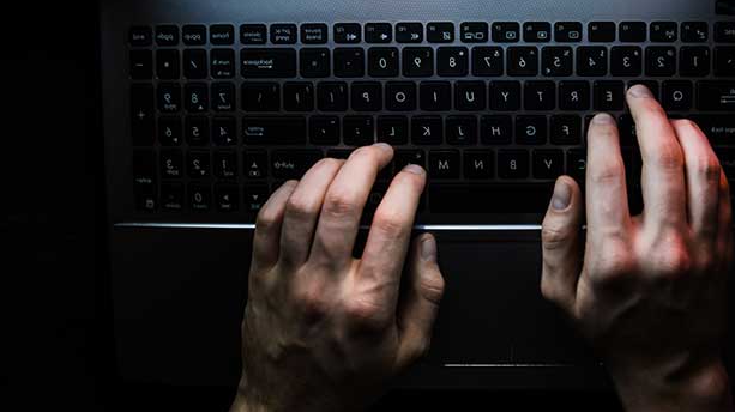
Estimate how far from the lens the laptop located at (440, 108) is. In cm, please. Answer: 39.8
